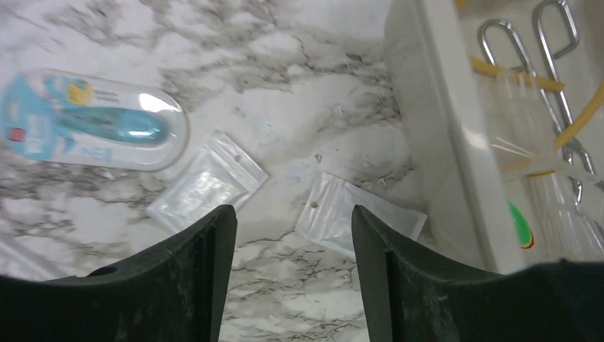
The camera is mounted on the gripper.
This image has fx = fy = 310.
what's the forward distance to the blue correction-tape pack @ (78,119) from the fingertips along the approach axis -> Approximately 11.5 cm
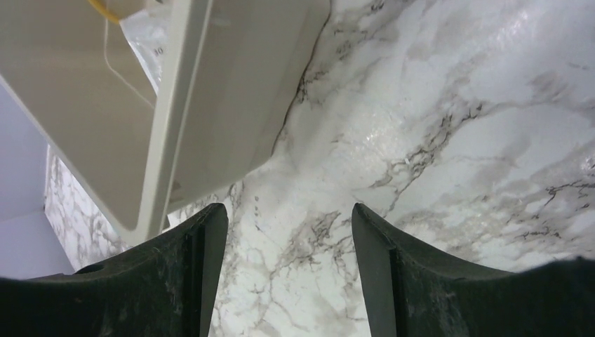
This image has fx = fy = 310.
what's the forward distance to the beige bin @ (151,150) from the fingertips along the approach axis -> Approximately 3.1 cm
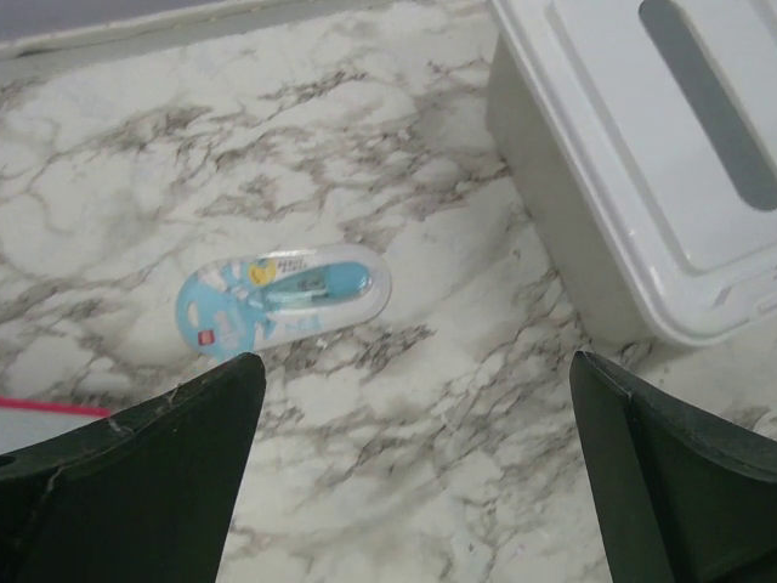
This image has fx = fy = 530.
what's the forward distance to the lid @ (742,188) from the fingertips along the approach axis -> Approximately 18.6 cm
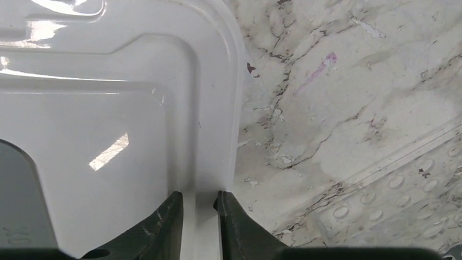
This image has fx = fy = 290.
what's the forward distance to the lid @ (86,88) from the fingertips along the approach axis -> Approximately 2.3 cm
